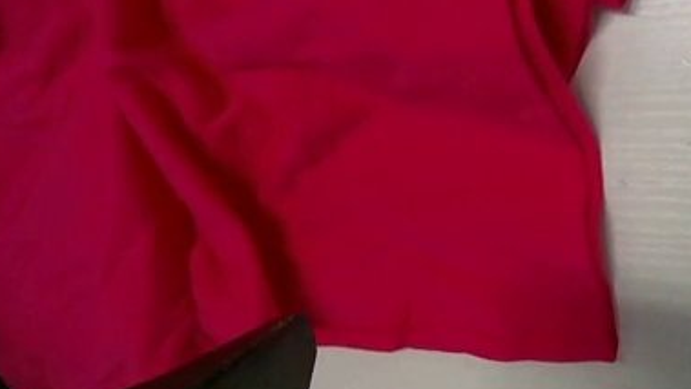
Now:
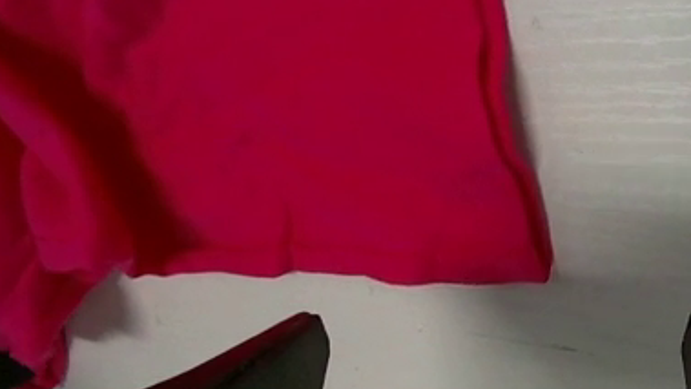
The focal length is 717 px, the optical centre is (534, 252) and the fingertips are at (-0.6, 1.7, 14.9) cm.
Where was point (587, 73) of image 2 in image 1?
[657, 220]
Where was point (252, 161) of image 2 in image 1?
[388, 261]
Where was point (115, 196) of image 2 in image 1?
[271, 281]
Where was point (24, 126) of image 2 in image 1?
[211, 225]
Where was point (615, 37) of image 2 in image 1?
[678, 198]
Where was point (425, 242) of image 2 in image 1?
[520, 328]
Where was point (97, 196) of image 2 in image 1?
[260, 280]
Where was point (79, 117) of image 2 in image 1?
[250, 221]
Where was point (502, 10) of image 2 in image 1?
[600, 172]
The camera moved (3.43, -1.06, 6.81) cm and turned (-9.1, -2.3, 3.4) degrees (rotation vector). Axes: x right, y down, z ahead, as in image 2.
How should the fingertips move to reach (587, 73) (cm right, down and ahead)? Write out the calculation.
Match in image 1: (657, 220)
Lens distortion: small
Corrected for the turn = (657, 220) rotated by (9.1, 2.3, -3.4) degrees = (684, 95)
Parallax in x = 684 - 587 = 97 px
Pixels from centre = 684 - 534 = 150 px
Depth = (focal length * move right - pixels from centre * move ahead) / parallax = (717 * 3.43 - 150 * 6.81) / 97 = (2459.31 - 1021.5) / 97 = 1437.81 / 97 = 14.8 cm
Right of the camera = (x - centre x) * depth / focal length = (587 - 534) * 14.8 / 717 = 1.1 cm
Down from the camera = (y - centre y) * depth / focal length = (73 - 252) * 14.8 / 717 = -3.7 cm
From the fingertips = (right, down, depth) - fingertips = (1.1, -3.7, 14.8) - (-0.6, 1.7, 14.9) = (1.7, -5.4, -0.1) cm
Between the fingers? no
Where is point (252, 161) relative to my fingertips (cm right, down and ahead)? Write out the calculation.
Match in image 1: (388, 261)
Lens distortion: small
Corrected for the turn = (388, 261) rotated by (9.1, 2.3, -3.4) degrees = (414, 155)
Parallax in x = 414 - 252 = 162 px
Pixels from centre = 414 - 534 = -120 px
Depth = (focal length * move right - pixels from centre * move ahead) / parallax = (717 * 3.43 - (-120) * 6.81) / 162 = (2459.31 - (-817.2)) / 162 = 3276.51 / 162 = 20.2 cm
Right of the camera = (x - centre x) * depth / focal length = (252 - 534) * 20.2 / 717 = -7.9 cm
Down from the camera = (y - centre y) * depth / focal length = (161 - 252) * 20.2 / 717 = -2.6 cm
From the fingertips = (right, down, depth) - fingertips = (-7.9, -2.6, 20.2) - (-0.6, 1.7, 14.9) = (-7.3, -4.3, 5.3) cm
Between the fingers? no
